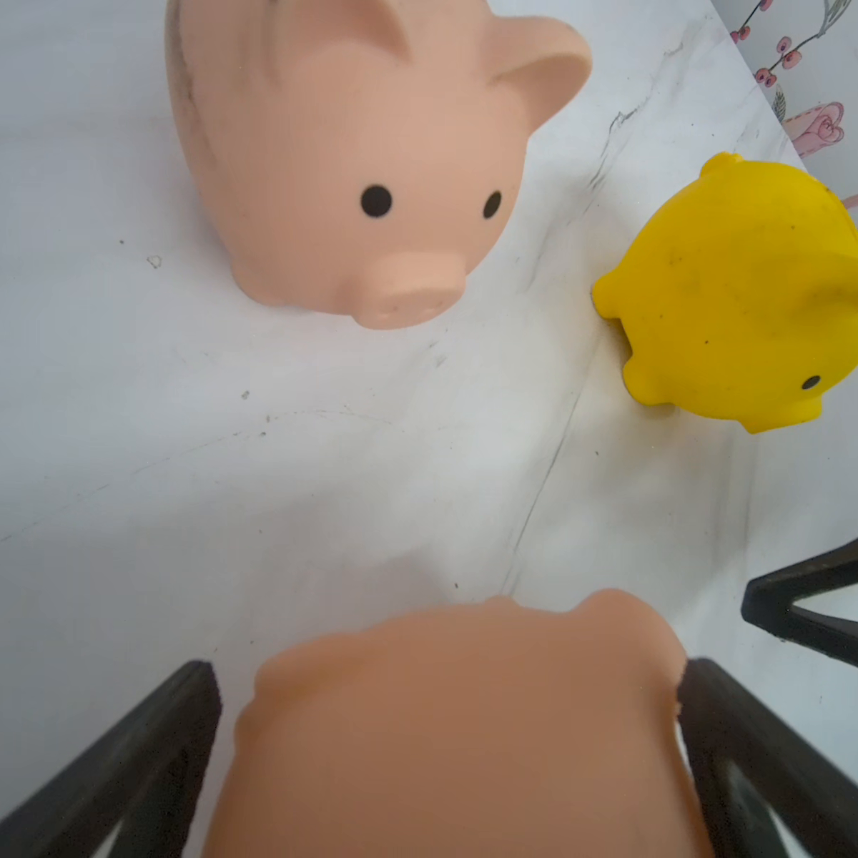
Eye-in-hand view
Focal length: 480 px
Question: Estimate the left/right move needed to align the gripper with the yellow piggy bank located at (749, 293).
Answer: Right by 5 inches

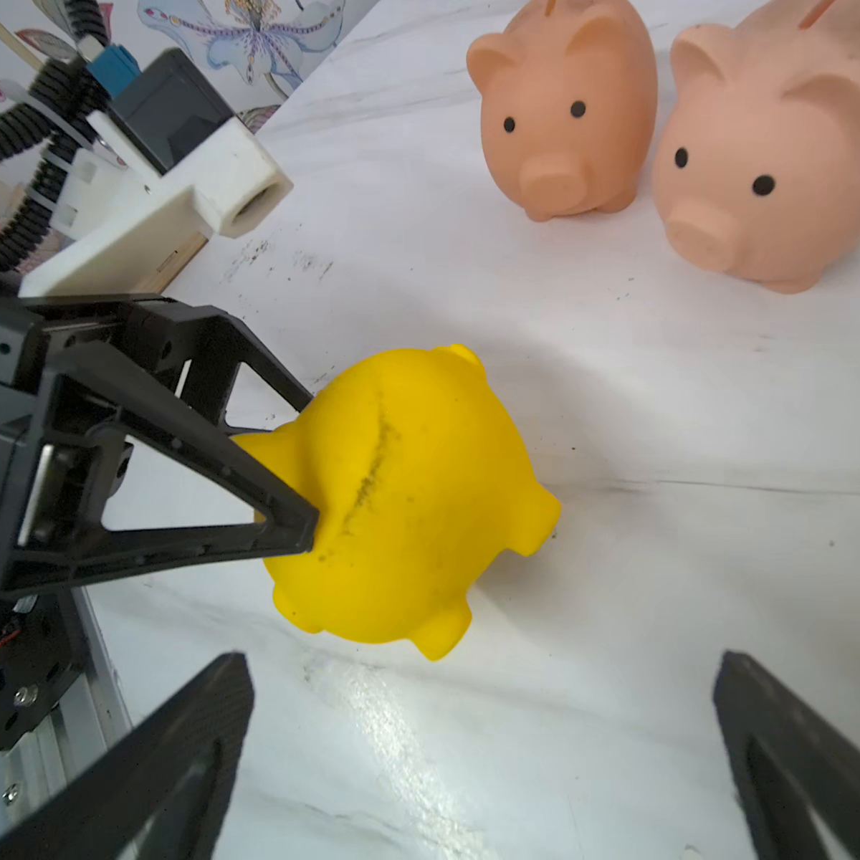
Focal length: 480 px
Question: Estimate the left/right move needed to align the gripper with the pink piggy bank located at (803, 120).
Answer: Right by 5 inches

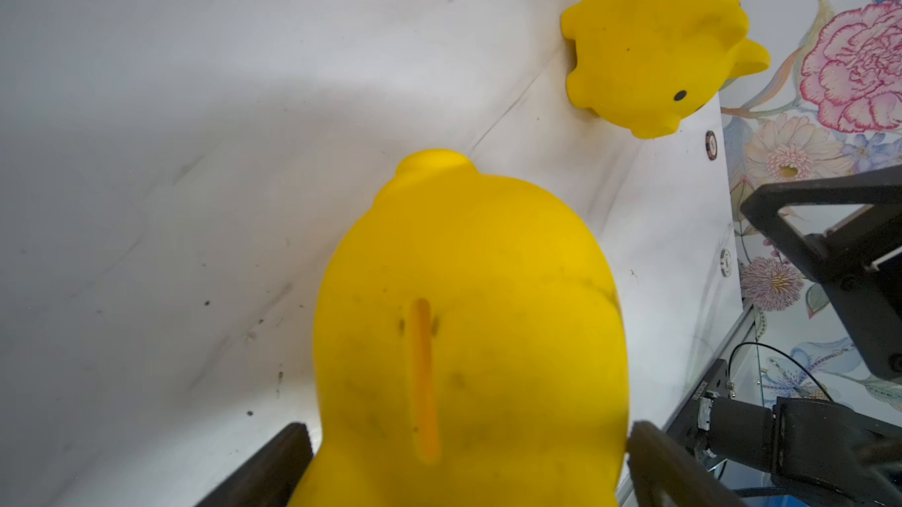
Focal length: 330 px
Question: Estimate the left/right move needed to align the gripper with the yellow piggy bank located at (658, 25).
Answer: Right by 4 inches

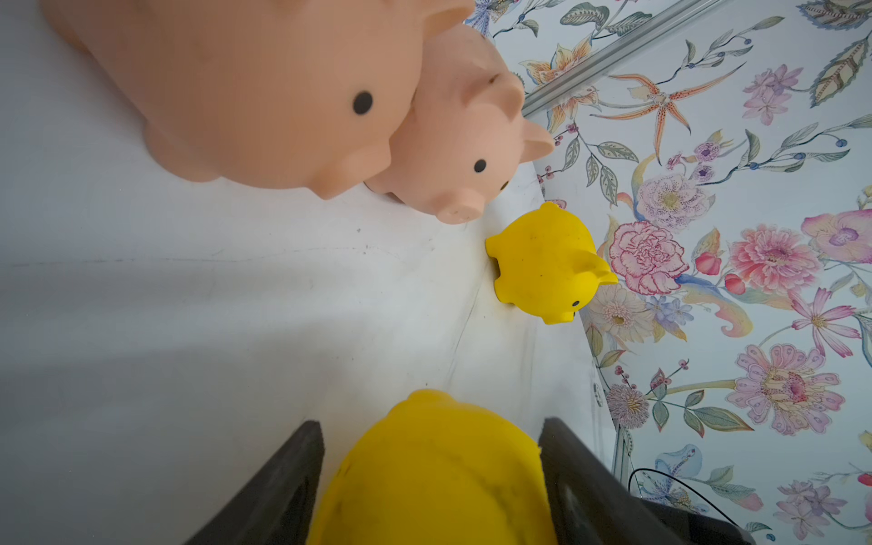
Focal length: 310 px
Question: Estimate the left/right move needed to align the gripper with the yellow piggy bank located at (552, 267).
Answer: Right by 5 inches

